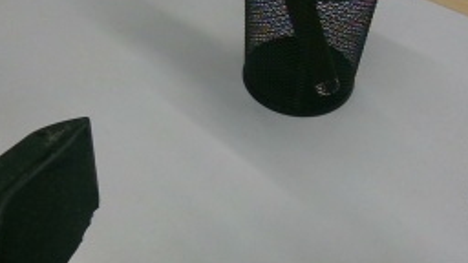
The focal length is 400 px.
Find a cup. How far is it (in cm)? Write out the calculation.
Pixel: (313, 26)
Endpoints: (245, 21), (371, 17)
Size in the image = √((371 − 245)² + (21 − 17)²) = 126 px
Real size ≈ 7.5 cm
Depth = focal length × real size / size in the image = 400 × 7.5 / 126 = 23.8 cm
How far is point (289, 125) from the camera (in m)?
0.27
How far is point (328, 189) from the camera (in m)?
0.24
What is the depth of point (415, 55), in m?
0.32
